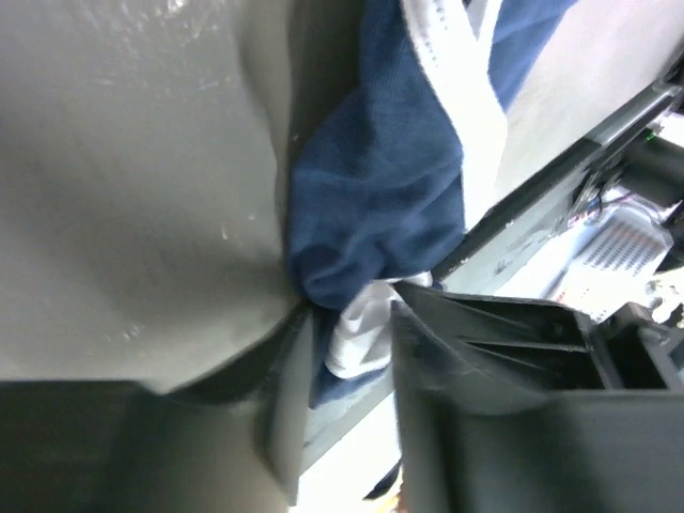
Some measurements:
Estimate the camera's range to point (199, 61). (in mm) About 73 millimetres from the camera.
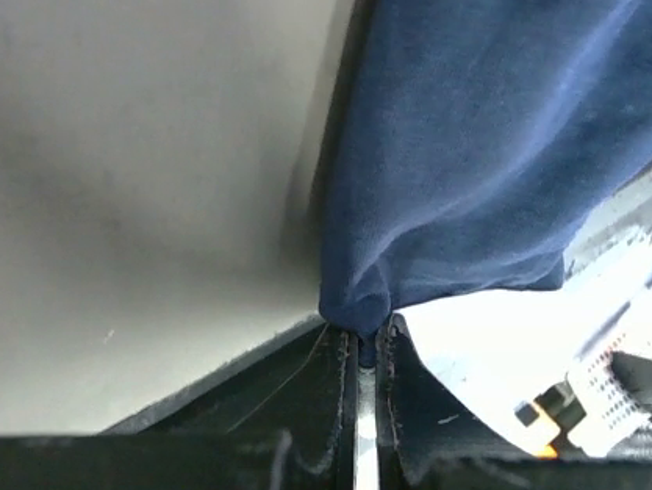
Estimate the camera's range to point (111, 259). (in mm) About 87 millimetres from the camera.
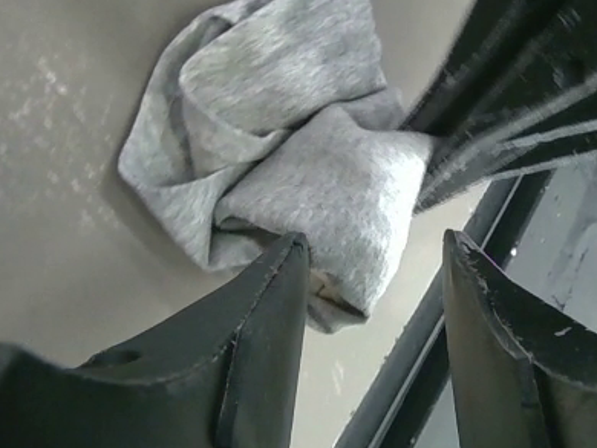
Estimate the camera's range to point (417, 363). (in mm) About 264 millimetres from the camera.
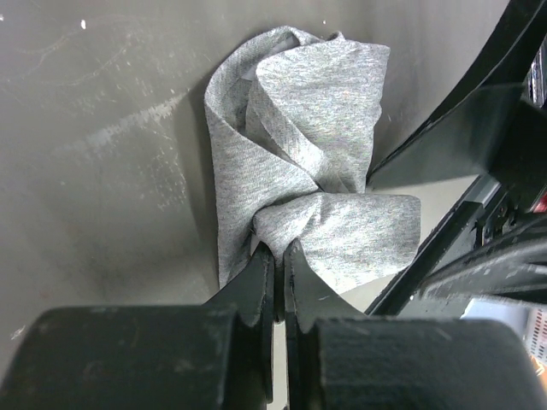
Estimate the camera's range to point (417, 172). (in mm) About 196 millimetres from the camera.
